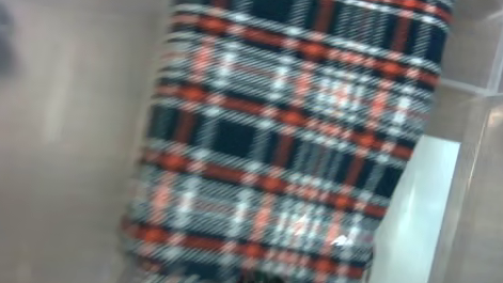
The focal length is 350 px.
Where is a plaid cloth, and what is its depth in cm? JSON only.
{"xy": [297, 79], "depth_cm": 17.9}
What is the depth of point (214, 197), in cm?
17.7
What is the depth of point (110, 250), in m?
0.245
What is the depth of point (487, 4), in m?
0.251
